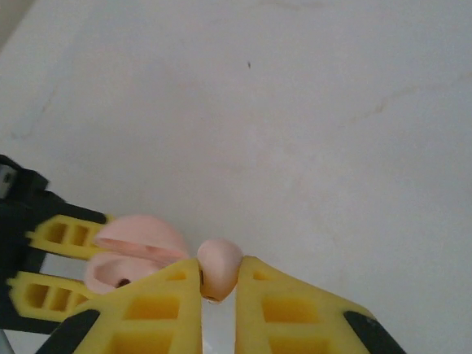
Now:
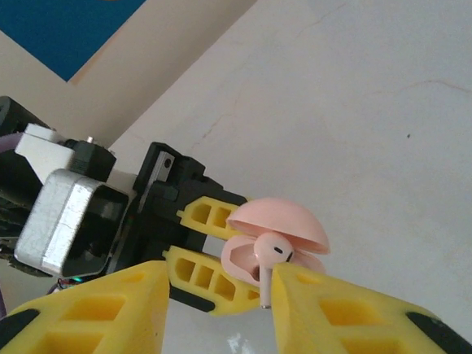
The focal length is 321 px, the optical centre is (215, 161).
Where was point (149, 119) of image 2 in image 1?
out of view
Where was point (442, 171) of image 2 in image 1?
[283, 94]
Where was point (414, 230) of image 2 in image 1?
[266, 164]
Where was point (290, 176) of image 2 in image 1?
[140, 135]
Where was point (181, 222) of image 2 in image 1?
moved
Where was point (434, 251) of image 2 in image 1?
[286, 181]
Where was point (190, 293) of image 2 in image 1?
moved
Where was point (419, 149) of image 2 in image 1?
[260, 76]
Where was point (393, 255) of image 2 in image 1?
[250, 195]
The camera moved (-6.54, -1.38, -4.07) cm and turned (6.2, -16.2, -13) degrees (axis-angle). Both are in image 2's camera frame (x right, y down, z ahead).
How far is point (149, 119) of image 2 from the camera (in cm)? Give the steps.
Match in image 1: out of view, so can't triangulate
Estimated depth ≈ 62.2 cm
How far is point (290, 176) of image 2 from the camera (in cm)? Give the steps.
Match in image 1: (140, 135)
Lens distortion: small
Corrected for the turn = (140, 135) rotated by (-6.2, 16.2, 13) degrees = (235, 164)
Parallax in x = 235 - 290 = -55 px
Pixels from centre = 235 - 215 = 20 px
Depth = (focal length · move right - pixels from centre · move ahead) / parallax = (321 · (-6.54) - 20 · (-4.07)) / (-55) = (-2099.34 - (-81.4)) / (-55) = -2017.94 / (-55) = 36.7 cm
